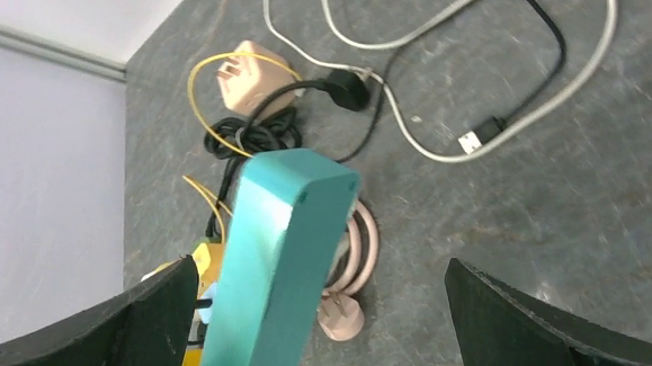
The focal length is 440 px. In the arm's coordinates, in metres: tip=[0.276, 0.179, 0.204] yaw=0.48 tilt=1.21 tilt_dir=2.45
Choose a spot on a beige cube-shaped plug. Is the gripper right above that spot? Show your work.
Beige cube-shaped plug: pixel (248, 79)
Spot straight below the gripper: (537, 274)
Error right in the picture ≈ -0.235 m
Error up in the picture ≈ 0.193 m
Picture right, in the arm's axes = (cos(yaw), sin(yaw)) = (cos(0.48), sin(0.48)) = (0.887, 0.462)
Picture up, in the arm's axes = (-sin(yaw), cos(yaw)) = (-0.462, 0.887)
Move = error right × picture right + error up × picture up = -0.235 × (0.887, 0.462) + 0.193 × (-0.462, 0.887) = (-0.298, 0.063) m
Goal = tip + move = (0.276, 0.179) + (-0.298, 0.063) = (-0.022, 0.242) m
Distance to move = √((-0.298)² + 0.063²) = 0.305 m
Lined up (within 0.02 m)? 0.305 ≥ 0.02, so no
